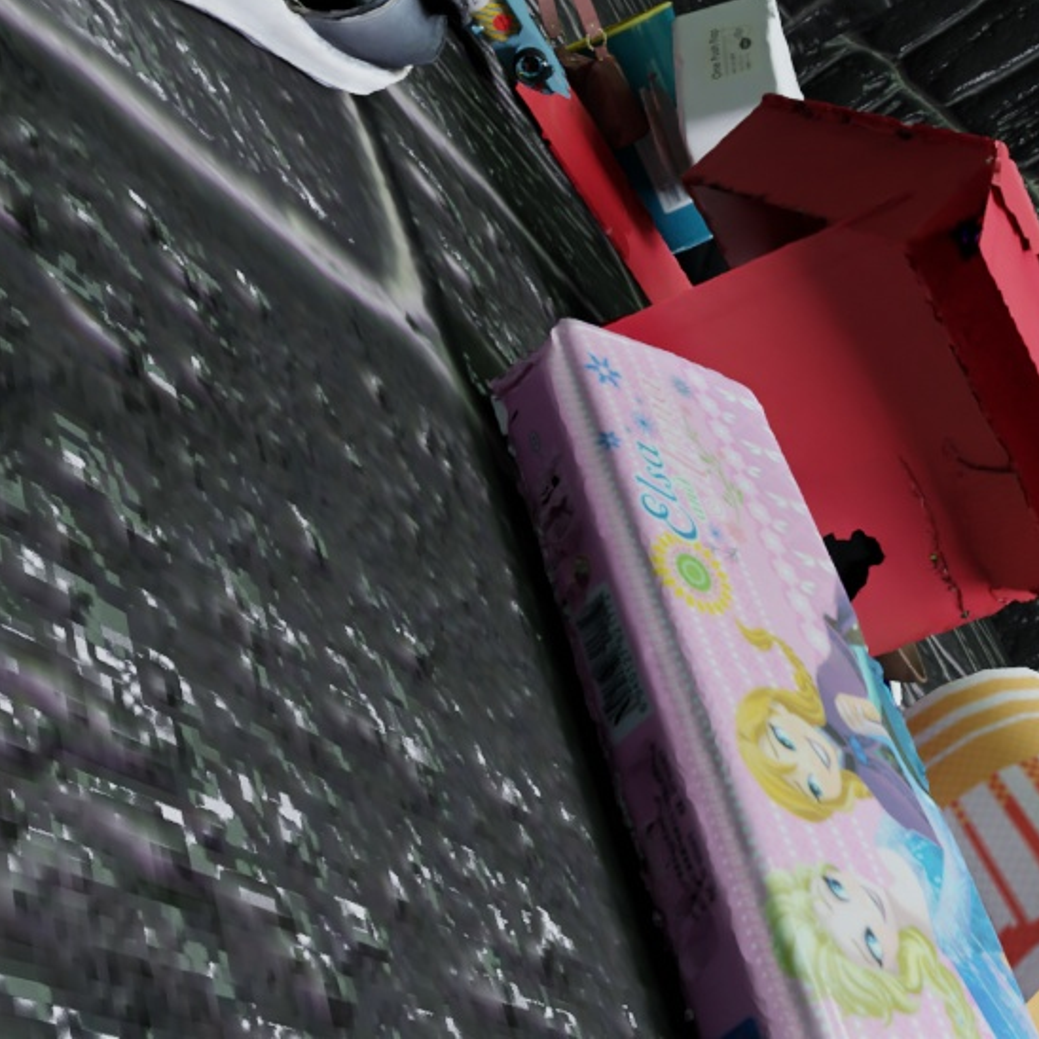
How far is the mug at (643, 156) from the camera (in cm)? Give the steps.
Edges: (637, 14), (677, 255)
Physical size ≈ 13.2 cm
Apparent size = √((677 − 637)² + (255 − 14)²) = 244 px
Focal length ≈ 1740 px
Depth = focal length × physical size / apparent size = 1740 × 13.2 / 244 = 94.1 cm
